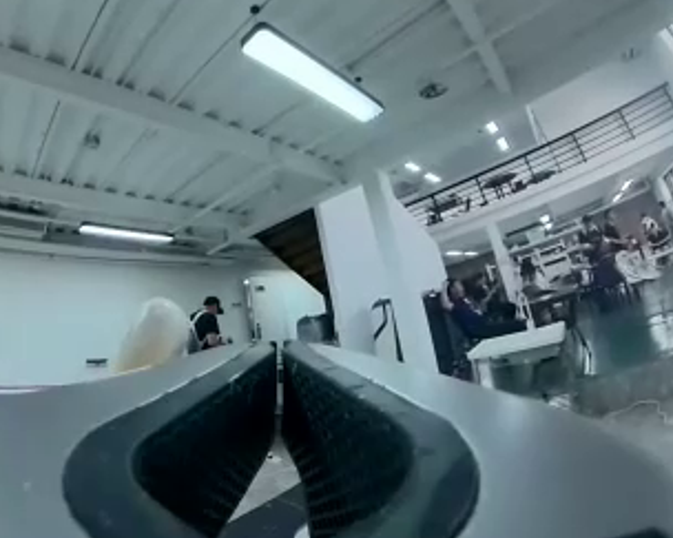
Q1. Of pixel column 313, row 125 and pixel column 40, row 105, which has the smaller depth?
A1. pixel column 40, row 105

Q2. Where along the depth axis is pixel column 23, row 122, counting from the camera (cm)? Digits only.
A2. 164

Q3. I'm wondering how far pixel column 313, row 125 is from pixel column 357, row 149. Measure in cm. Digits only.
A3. 76

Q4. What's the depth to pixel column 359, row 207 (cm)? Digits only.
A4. 438

